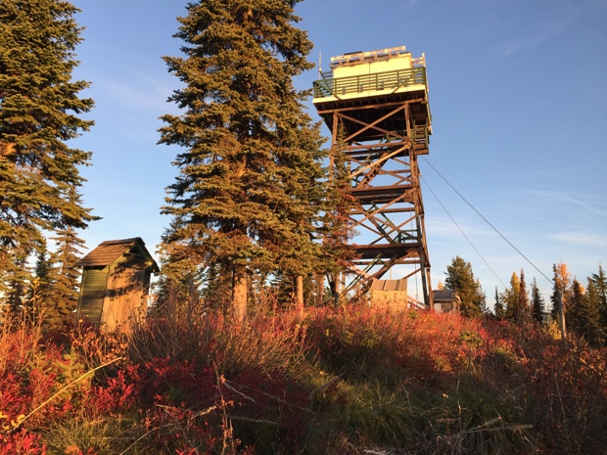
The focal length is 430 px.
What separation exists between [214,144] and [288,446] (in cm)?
1059

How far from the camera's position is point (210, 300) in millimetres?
7172

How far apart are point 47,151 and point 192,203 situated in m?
5.42

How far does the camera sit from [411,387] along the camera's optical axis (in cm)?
658

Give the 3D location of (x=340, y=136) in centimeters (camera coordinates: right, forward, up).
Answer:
(202, 2352, 501)

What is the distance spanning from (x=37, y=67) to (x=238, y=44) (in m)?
6.16

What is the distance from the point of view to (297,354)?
280 inches

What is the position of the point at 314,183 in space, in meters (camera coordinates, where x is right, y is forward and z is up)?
(0.46, 17.58, 1.81)

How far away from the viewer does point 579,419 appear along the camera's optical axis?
167 inches

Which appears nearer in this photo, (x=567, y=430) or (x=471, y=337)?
(x=567, y=430)

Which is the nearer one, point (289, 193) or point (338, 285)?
point (289, 193)

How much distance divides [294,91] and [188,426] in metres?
13.9

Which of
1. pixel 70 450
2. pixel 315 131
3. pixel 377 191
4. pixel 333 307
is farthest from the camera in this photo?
pixel 377 191

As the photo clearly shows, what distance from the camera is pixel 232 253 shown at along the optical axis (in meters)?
12.2

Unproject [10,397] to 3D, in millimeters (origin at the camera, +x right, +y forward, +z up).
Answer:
(-2522, 3680, -1465)

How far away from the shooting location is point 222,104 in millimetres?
13516

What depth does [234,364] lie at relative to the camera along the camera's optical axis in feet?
17.4

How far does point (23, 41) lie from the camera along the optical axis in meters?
13.6

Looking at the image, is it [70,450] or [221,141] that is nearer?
[70,450]

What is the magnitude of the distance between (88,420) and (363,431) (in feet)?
9.37

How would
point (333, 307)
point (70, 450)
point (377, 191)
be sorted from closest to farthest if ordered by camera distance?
point (70, 450)
point (333, 307)
point (377, 191)

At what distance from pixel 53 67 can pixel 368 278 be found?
15077 mm

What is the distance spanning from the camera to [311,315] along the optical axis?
9.88 metres
